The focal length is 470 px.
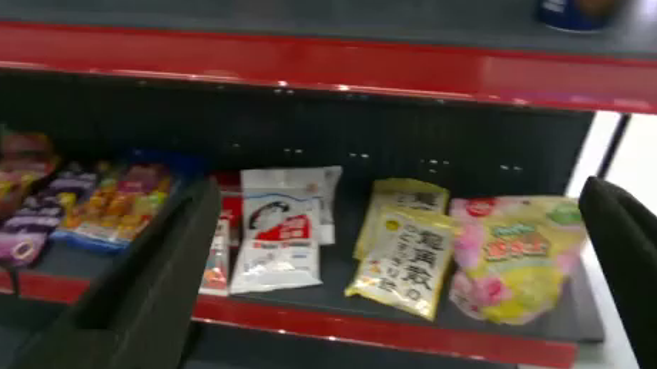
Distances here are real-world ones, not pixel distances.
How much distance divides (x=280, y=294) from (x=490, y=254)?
0.316 metres

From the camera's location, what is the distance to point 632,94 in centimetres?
35.1

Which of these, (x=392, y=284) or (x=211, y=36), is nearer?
(x=211, y=36)

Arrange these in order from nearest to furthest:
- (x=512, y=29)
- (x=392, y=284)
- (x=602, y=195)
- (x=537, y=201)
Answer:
(x=602, y=195), (x=512, y=29), (x=537, y=201), (x=392, y=284)

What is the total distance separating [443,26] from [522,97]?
0.294ft

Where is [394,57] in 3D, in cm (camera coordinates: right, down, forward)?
(5.4, -10.1, 37.8)

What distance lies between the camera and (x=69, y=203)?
878 mm

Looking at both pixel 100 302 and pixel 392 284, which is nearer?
pixel 100 302

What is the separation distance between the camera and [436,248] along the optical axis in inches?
28.74

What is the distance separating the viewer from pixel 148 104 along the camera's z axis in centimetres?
88.7

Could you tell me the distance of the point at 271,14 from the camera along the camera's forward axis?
0.432 m

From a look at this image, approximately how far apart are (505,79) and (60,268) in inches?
29.12

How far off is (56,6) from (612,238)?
0.541 m

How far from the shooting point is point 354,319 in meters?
0.679

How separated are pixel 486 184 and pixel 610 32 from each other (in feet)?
1.582

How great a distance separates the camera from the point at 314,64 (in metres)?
0.394

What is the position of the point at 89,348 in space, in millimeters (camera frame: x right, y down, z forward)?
(-38, 26, 76)

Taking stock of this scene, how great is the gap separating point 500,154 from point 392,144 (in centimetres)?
18.7

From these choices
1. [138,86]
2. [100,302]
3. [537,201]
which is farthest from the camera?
[138,86]

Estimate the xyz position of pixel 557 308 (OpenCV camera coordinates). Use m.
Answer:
(0.339, 0.183, 0.657)

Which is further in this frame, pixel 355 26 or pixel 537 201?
pixel 537 201

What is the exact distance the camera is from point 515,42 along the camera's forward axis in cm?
36.7

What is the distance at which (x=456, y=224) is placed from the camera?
579 mm
